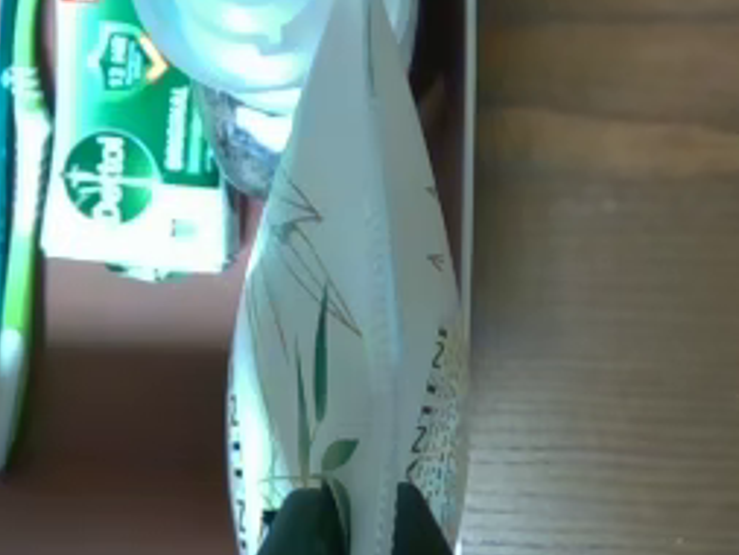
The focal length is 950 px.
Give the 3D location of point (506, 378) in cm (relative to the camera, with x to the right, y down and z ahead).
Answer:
(4.3, 3.1, 30.4)

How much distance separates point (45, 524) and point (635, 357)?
0.184m

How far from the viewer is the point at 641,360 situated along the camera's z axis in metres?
0.301

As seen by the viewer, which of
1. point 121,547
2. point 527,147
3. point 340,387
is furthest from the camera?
point 527,147

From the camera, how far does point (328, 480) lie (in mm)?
90

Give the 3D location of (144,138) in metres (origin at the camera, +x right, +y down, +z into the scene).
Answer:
(-0.063, -0.039, 0.264)

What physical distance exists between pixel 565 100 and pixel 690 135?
0.040 meters

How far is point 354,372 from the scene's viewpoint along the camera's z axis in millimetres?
91

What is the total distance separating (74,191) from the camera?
0.269m

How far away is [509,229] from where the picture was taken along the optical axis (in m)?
0.295

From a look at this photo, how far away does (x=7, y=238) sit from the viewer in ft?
0.956

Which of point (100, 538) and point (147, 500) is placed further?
point (147, 500)

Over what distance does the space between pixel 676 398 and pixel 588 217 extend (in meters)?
0.064

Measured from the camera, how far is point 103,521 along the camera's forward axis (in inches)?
10.98

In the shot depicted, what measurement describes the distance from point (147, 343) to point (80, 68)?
3.53 inches

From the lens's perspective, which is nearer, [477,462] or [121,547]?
[121,547]

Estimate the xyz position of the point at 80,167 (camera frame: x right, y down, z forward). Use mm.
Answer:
(-82, -31, 267)

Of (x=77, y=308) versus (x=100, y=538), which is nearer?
(x=100, y=538)

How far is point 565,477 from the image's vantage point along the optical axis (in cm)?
30.9

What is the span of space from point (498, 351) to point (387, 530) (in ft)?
0.733

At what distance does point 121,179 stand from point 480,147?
10.8 centimetres

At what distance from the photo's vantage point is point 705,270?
0.967 ft

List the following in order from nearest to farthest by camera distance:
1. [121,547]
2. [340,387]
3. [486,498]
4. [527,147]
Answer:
[340,387] < [121,547] < [527,147] < [486,498]
